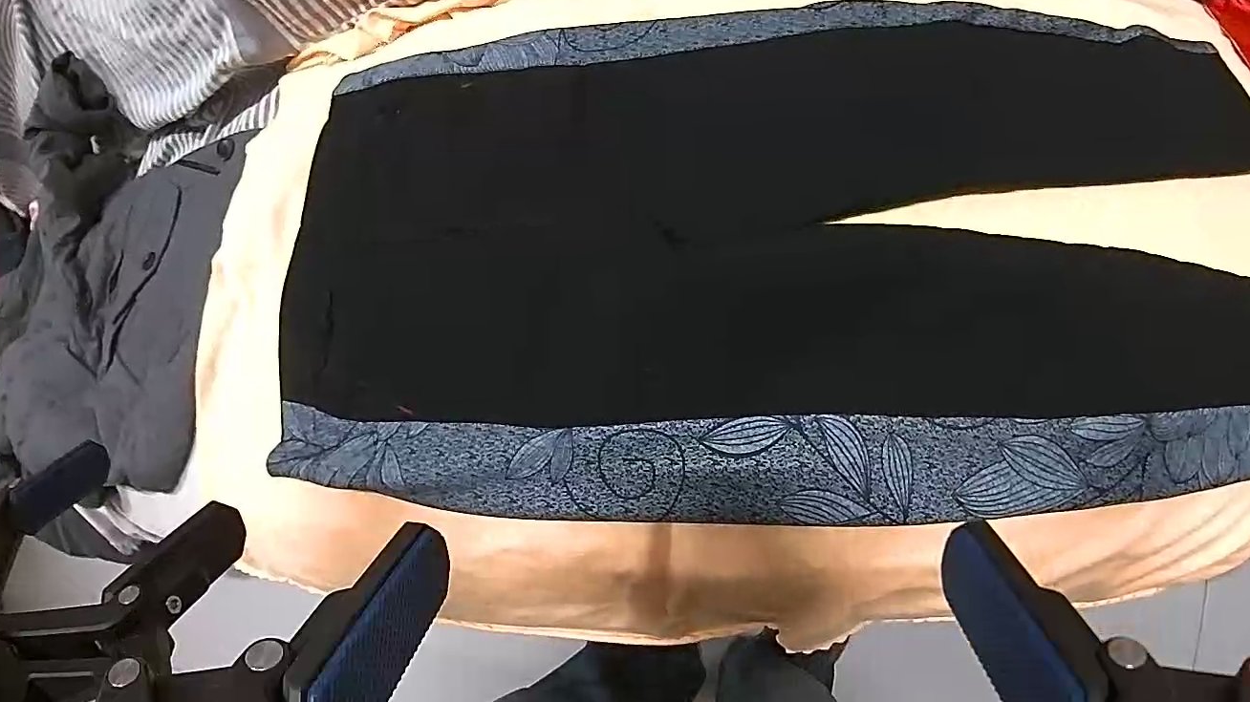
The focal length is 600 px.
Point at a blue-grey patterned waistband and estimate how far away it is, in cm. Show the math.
Pixel: (746, 469)
Endpoints: (798, 415), (798, 523)
Apparent span = 523 - 415 = 108 px
Actual span ≈ 5.1 cm
Depth = focal length · actual span / apparent span = 600 · 5.1 / 108 = 28.3 cm
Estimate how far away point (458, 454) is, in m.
0.31
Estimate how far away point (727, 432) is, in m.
0.28
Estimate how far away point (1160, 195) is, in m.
0.25
